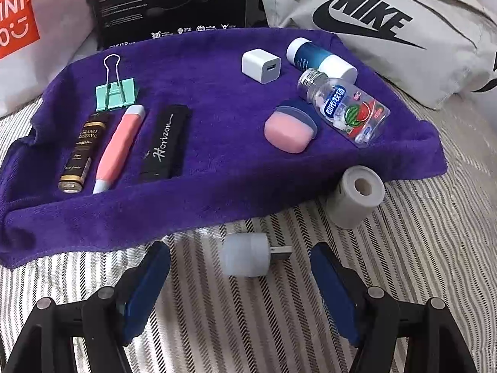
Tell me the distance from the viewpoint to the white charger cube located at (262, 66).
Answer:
I'd estimate 7.7 inches.
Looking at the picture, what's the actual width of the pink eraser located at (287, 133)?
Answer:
Around 1.3 inches across.
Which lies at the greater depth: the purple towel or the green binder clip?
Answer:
The green binder clip is the more distant one.
